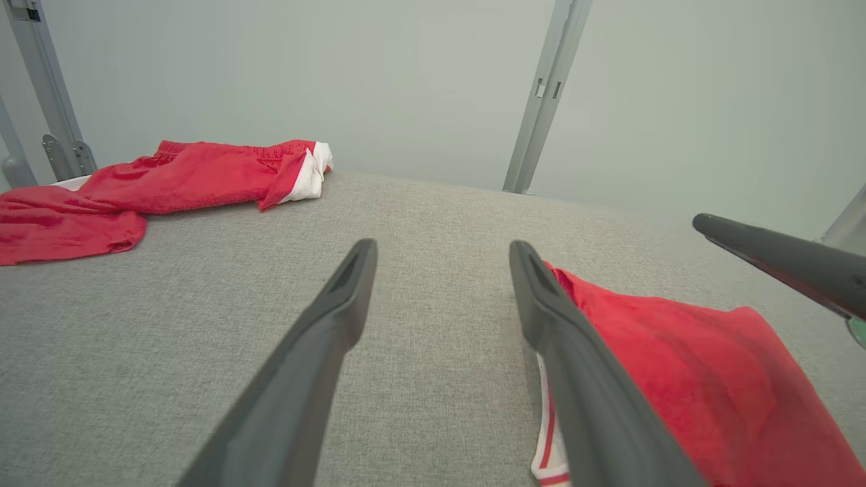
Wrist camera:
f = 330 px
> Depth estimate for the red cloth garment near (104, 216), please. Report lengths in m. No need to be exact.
0.28 m
